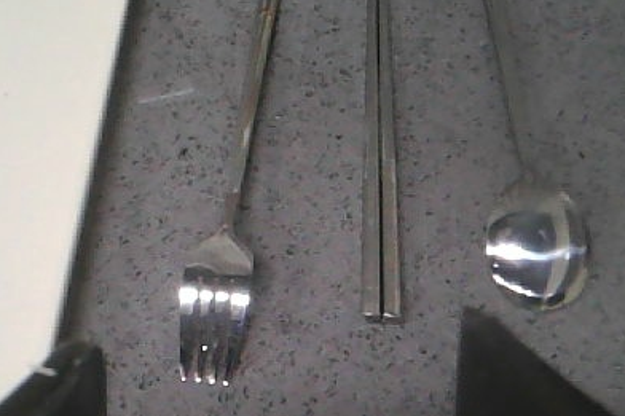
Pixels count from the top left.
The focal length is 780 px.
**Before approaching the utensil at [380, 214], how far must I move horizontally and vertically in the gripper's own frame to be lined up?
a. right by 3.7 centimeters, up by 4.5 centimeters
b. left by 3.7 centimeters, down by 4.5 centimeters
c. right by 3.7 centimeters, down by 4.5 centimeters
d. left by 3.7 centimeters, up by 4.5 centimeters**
c

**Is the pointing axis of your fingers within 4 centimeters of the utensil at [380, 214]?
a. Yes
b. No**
b

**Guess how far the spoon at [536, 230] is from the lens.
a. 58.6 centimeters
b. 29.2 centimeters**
b

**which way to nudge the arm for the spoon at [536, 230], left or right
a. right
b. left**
a

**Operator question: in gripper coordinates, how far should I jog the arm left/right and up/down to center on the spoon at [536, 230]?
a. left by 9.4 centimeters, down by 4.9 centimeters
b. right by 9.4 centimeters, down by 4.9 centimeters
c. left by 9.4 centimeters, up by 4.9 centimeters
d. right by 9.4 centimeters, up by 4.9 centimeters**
b

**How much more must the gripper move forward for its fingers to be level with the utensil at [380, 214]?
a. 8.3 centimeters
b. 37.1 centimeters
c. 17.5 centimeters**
c

